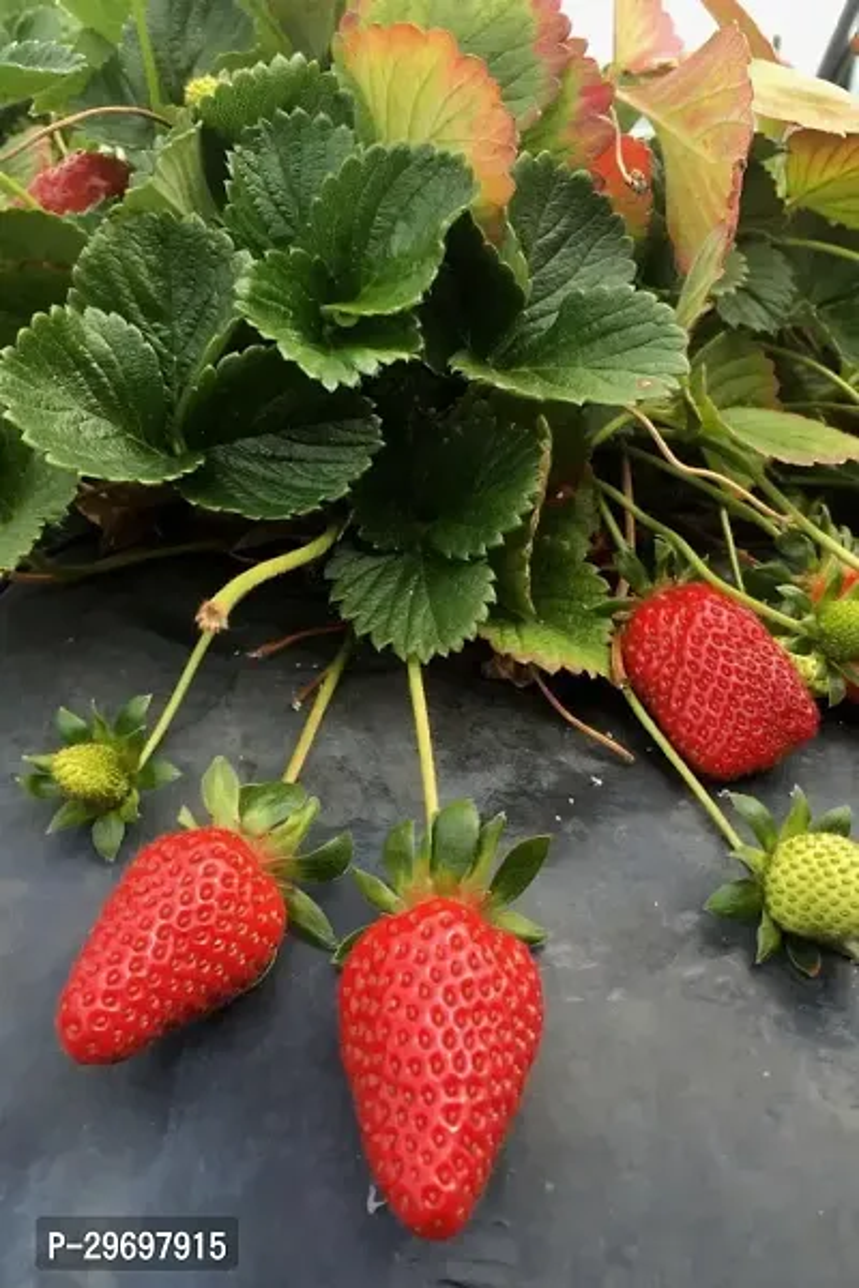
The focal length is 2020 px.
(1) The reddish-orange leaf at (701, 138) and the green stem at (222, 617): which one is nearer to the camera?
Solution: The green stem.
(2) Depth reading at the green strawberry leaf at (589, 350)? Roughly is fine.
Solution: 353 mm.
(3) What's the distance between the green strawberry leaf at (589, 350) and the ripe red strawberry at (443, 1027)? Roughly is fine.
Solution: 126 mm.
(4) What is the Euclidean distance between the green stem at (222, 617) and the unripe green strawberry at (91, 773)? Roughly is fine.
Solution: 36 mm.
